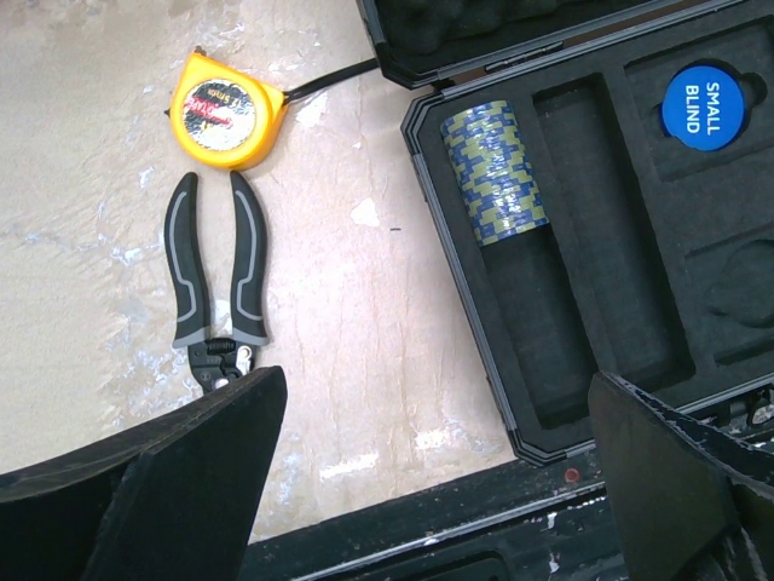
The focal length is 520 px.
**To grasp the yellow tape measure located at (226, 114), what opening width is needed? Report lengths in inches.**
About 2.3 in

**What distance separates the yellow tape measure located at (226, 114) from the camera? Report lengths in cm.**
About 29.5 cm

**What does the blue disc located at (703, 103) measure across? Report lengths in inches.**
About 1.9 in

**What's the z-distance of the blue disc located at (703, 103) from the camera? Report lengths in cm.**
About 29.7 cm

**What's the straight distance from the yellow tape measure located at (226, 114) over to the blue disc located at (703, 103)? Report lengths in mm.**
About 272 mm

